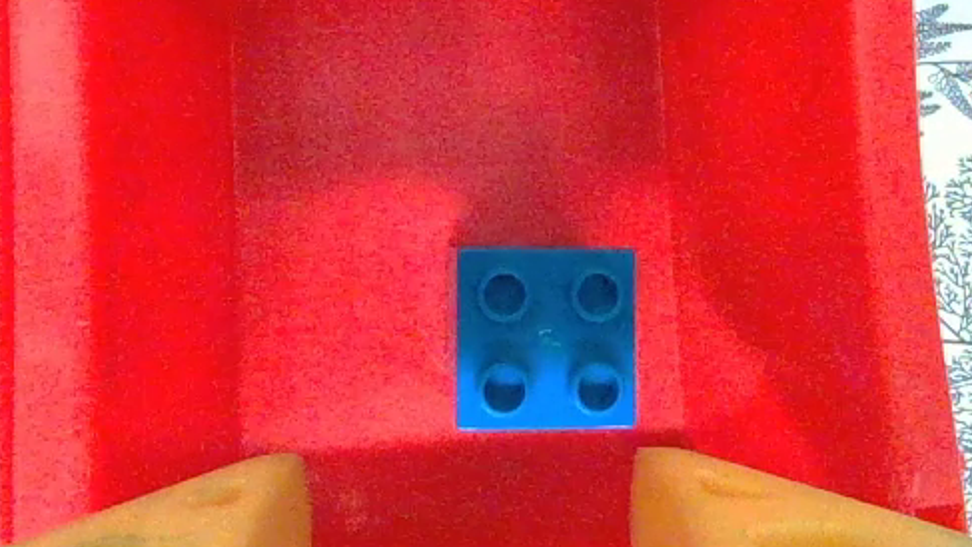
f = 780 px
Edge to edge, the blue brick at column 543, row 314 spans 3.1 cm.
